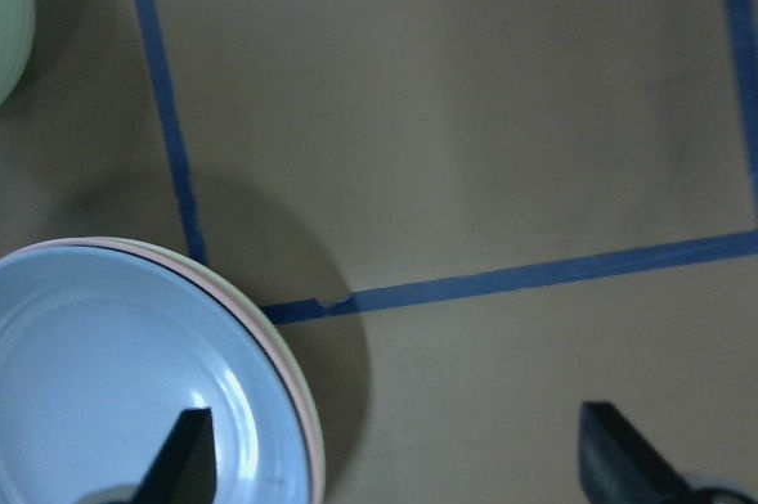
- the blue plate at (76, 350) lateral side vs the fingertips: left
- fingers to the blue plate forward along the approach axis (cm): 13.5
